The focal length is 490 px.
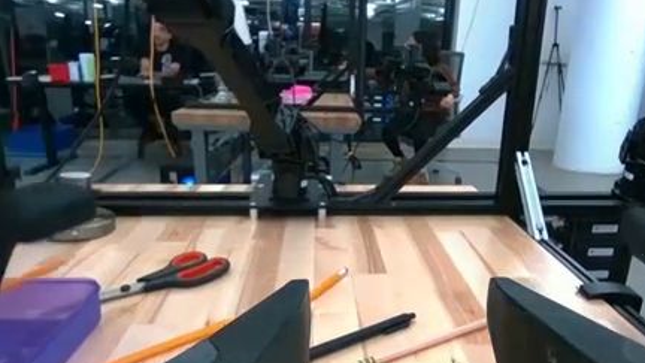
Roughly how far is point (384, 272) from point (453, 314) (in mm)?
120

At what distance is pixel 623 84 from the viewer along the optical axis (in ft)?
12.350

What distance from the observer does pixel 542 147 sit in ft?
14.351

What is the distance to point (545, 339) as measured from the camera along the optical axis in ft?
0.247

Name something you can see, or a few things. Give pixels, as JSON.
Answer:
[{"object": "round metal disc", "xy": [100, 224]}]

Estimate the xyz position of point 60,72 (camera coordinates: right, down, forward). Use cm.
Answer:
(-195.0, -80.8, 383.1)

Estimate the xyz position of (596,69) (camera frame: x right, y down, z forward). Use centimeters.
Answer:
(224.4, -91.7, 384.0)

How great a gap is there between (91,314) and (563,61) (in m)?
4.624

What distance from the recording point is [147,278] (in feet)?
1.798

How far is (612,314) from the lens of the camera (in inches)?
18.80

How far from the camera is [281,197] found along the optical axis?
0.789 metres

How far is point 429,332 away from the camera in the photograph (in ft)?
1.482

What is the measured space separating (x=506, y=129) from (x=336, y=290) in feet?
1.381

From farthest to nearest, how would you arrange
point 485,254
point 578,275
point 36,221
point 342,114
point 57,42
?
point 57,42 → point 342,114 → point 485,254 → point 578,275 → point 36,221

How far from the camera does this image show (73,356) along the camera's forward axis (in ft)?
1.383

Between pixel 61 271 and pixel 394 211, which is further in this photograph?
pixel 394 211

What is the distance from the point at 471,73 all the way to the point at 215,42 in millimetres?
3978

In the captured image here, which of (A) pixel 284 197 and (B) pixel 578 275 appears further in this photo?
(A) pixel 284 197
